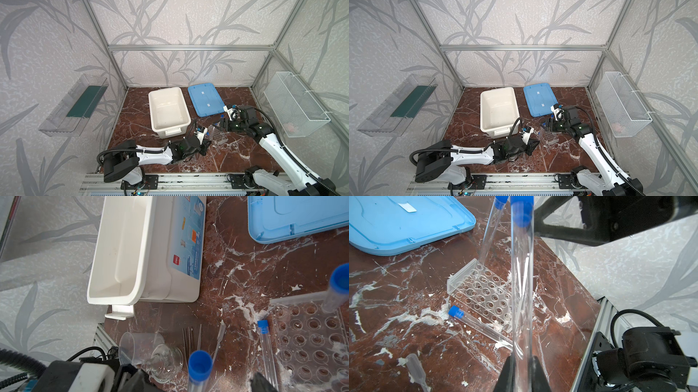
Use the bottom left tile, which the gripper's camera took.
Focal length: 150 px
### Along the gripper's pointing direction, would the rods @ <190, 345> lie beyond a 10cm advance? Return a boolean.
true

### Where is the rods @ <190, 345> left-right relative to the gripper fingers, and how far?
left 1.0cm

